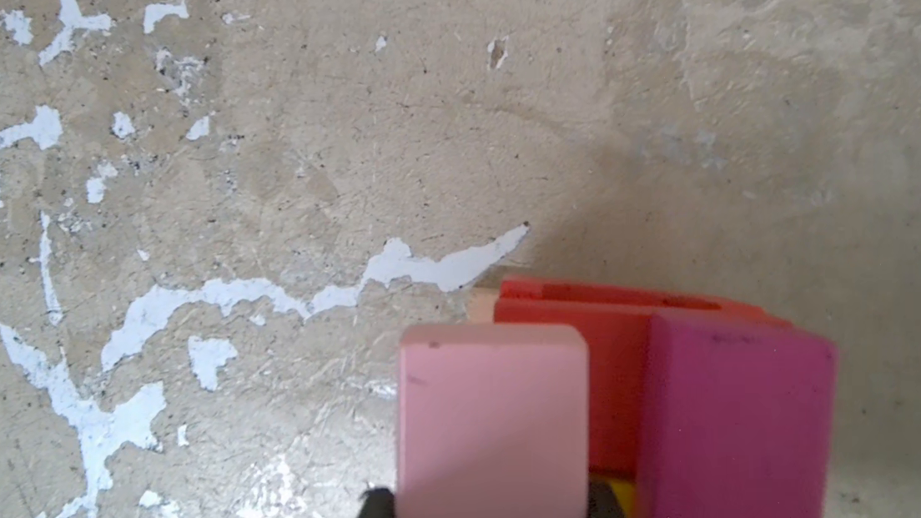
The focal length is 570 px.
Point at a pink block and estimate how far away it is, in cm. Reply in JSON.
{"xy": [491, 502], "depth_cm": 8.2}
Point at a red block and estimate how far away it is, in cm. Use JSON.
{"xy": [608, 311], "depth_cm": 11.5}
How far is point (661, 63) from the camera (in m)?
0.176
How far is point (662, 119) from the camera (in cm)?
17.5
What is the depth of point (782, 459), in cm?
9.5
